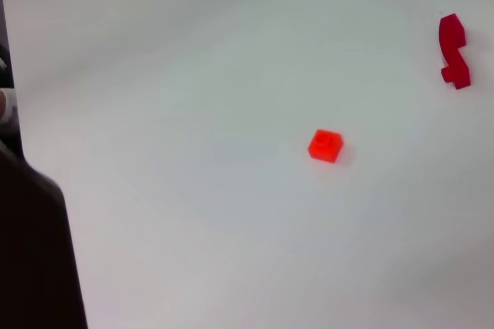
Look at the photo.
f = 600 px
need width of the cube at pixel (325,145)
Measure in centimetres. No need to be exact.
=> About 2 cm
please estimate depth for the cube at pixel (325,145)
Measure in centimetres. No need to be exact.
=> About 36 cm
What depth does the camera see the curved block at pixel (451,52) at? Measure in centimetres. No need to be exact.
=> About 37 cm
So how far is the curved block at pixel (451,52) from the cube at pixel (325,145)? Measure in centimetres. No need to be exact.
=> About 10 cm
